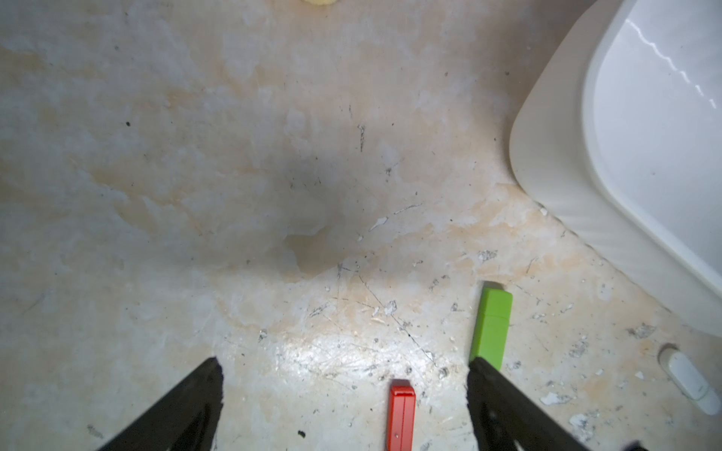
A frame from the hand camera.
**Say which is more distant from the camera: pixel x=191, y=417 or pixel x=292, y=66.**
Pixel x=292, y=66

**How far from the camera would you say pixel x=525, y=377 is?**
Roughly 184 mm

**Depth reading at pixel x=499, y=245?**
Roughly 180 mm

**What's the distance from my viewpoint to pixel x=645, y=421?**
Roughly 193 mm

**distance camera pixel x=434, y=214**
Roughly 175 mm

